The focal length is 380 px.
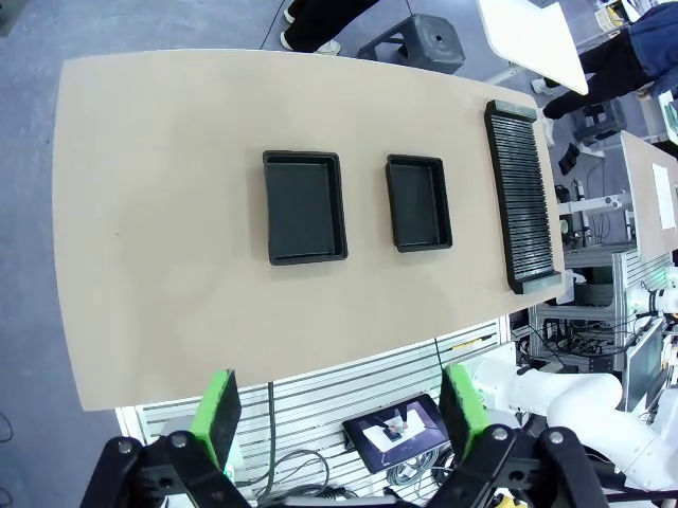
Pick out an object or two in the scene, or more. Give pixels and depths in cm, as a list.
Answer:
- long black ribbed rack (519,195): 87.5 cm

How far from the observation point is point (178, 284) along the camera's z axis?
0.565 metres

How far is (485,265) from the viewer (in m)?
0.843

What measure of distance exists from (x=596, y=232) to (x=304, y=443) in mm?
2978

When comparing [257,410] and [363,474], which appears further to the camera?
[363,474]

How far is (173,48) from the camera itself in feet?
4.375

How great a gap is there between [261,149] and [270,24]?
1286 mm

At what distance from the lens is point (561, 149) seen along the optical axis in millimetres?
2551

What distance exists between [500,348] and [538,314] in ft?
3.840

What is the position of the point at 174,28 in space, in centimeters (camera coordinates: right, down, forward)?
(-71.5, -100.0, 133.2)

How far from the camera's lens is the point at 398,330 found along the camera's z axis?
0.734m

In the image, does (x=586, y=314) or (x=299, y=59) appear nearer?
(x=299, y=59)

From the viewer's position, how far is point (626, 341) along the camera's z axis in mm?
1483

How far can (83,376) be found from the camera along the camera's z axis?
488 millimetres

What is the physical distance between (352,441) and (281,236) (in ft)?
1.569

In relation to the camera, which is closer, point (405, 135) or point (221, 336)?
point (221, 336)

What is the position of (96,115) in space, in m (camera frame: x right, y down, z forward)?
(-0.398, -0.235, 0.507)

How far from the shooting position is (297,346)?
0.645m
